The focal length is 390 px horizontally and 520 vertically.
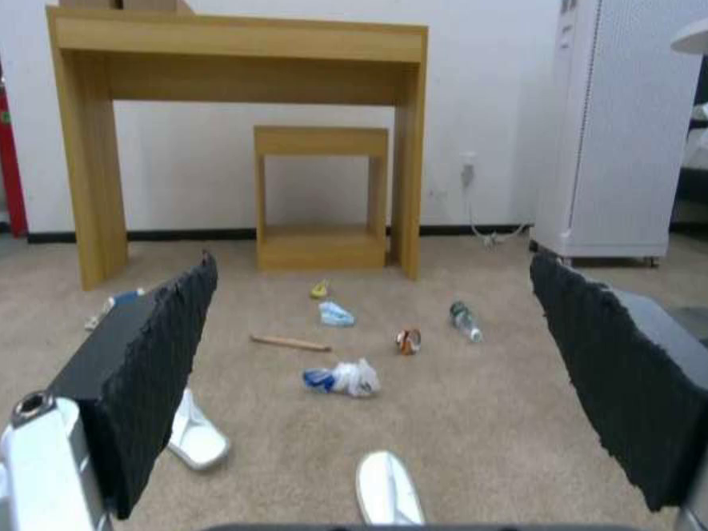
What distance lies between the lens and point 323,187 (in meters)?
2.180

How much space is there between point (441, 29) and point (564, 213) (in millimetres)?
990

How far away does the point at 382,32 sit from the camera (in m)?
1.492

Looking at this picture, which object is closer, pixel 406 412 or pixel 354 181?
pixel 406 412

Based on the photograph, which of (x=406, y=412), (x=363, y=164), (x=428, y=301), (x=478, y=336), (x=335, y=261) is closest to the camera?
(x=406, y=412)

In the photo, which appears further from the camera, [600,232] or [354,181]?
[354,181]

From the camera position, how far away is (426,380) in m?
1.047

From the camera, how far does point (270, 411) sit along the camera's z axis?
0.915m

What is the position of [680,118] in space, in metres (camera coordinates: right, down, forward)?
(1.483, -0.501, 1.753)

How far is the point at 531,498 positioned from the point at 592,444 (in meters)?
0.237

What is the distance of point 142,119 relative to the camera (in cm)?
197.2

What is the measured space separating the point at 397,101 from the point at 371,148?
26.4cm

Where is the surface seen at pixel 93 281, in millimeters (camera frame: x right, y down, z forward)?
(-1057, 47, 1504)

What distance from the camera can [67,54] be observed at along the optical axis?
1344mm

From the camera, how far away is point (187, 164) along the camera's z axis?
2.045 metres

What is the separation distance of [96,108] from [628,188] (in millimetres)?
2382

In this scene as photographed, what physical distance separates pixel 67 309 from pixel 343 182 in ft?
4.525

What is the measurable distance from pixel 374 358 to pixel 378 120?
1330 millimetres

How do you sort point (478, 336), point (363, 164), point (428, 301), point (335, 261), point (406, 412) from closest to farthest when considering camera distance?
point (406, 412) → point (478, 336) → point (428, 301) → point (335, 261) → point (363, 164)

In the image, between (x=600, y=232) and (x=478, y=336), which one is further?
(x=600, y=232)

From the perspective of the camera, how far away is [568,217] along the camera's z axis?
181.9cm

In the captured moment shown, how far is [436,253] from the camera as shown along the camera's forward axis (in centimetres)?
204.0

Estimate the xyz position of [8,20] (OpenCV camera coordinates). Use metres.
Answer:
(-1.662, -0.885, 1.784)
